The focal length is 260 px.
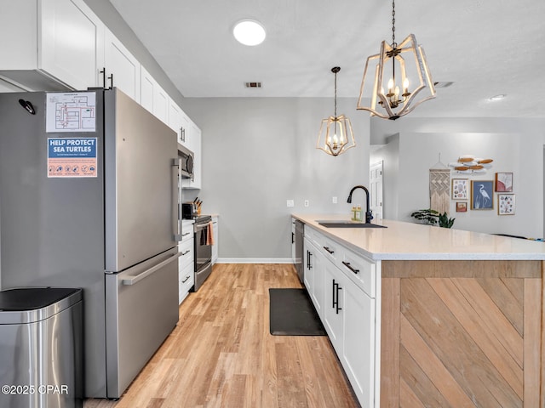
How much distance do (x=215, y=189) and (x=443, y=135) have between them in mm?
4603

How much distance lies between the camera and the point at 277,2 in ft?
7.80

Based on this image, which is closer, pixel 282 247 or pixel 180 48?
pixel 180 48

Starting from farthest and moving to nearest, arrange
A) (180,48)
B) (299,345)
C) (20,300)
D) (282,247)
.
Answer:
(282,247), (180,48), (299,345), (20,300)

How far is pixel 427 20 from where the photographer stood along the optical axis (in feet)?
8.60

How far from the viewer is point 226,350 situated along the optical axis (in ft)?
6.12

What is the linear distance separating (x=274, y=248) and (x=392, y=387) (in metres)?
3.46

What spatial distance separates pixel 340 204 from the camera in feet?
14.9

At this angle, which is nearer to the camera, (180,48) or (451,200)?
(180,48)

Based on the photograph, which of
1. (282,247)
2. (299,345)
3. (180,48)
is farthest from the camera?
(282,247)

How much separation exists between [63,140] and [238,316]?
6.24 ft

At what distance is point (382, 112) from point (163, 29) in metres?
4.62

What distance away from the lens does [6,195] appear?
4.50 ft

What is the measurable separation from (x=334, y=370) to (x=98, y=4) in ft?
11.1

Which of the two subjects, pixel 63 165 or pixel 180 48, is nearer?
pixel 63 165

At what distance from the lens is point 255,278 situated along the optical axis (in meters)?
3.61

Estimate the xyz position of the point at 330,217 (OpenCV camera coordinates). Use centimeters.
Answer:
(77, 17, 343)

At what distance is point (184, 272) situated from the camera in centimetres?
276

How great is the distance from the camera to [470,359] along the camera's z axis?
1077 mm

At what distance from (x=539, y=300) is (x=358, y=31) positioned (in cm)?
281

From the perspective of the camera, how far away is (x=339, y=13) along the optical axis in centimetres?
250

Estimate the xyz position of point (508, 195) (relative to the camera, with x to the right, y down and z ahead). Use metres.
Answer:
(4.82, -0.16, 5.28)

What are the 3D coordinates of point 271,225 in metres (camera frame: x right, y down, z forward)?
(-0.02, 0.38, 4.50)
